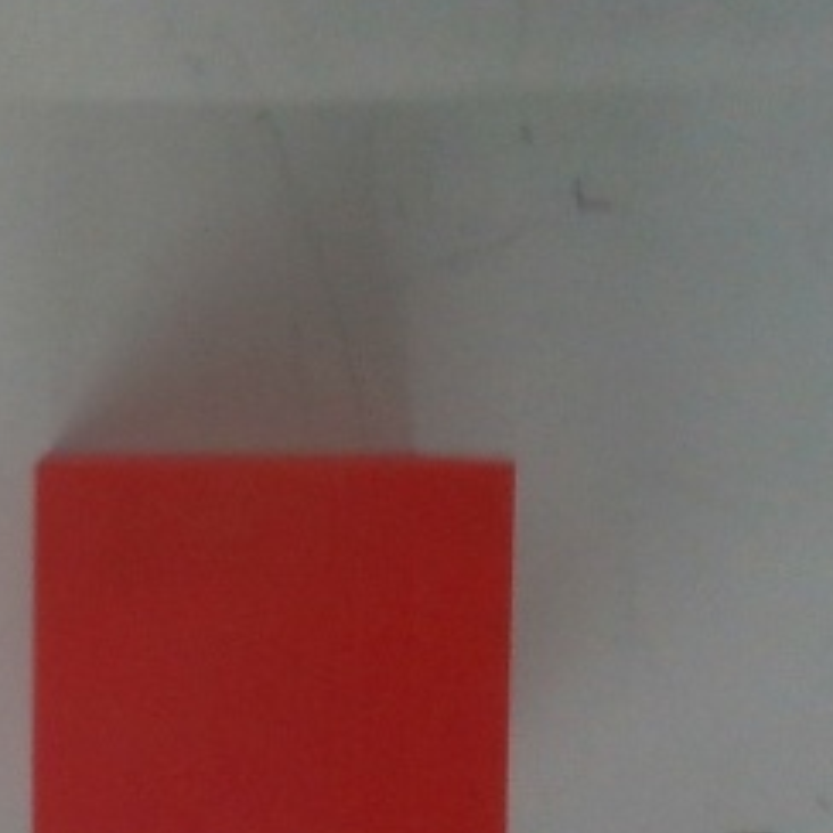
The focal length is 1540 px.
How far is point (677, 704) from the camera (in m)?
0.200
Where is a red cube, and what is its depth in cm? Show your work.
Pixel: (271, 708)
Edges: (34, 703), (512, 707)
Size in the image = √((512 - 34)² + (707 - 703)²) = 478 px
Physical size ≈ 4.7 cm
Distance from the camera = focal length · physical size / size in the image = 1540 · 4.7 / 478 = 15.1 cm
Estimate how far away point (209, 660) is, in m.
0.150
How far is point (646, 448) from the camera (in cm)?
19.6
